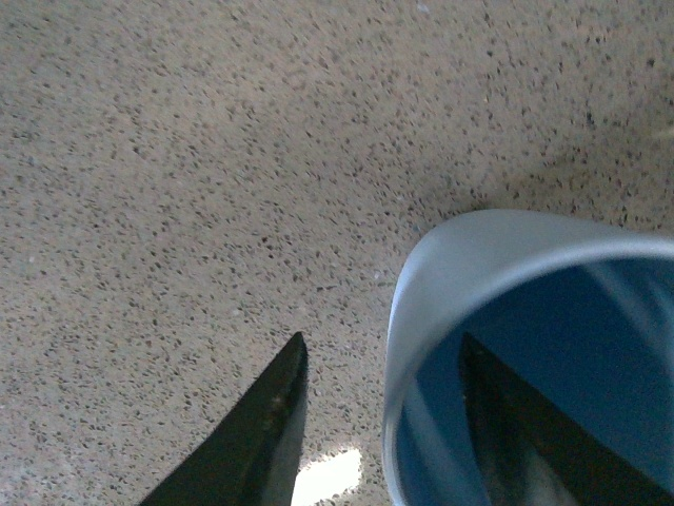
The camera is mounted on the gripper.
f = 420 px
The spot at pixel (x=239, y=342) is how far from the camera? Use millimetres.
189mm
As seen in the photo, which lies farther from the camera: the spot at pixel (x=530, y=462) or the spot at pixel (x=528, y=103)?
the spot at pixel (x=528, y=103)
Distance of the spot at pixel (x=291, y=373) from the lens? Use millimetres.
83mm
